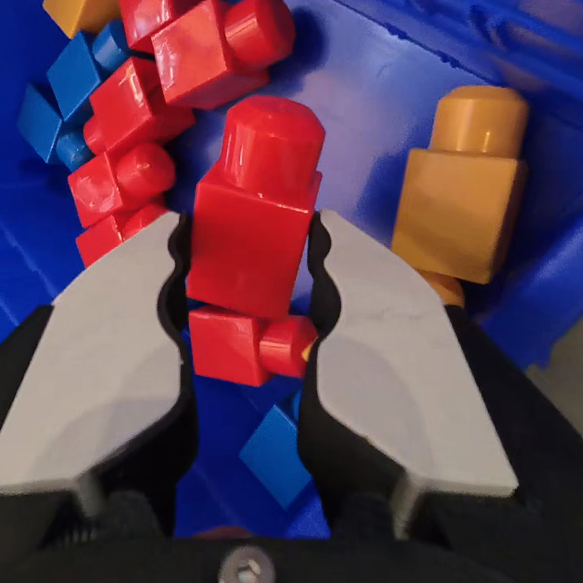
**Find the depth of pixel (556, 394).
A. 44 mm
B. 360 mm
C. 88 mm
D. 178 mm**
D.

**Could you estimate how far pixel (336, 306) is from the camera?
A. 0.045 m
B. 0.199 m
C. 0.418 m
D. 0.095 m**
D.

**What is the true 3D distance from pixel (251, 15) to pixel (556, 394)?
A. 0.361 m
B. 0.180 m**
B.

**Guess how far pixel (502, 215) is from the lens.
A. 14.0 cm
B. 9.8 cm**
A.

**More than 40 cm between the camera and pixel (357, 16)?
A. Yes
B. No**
B.

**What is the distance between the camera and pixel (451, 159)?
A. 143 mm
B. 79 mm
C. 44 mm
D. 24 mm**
A.

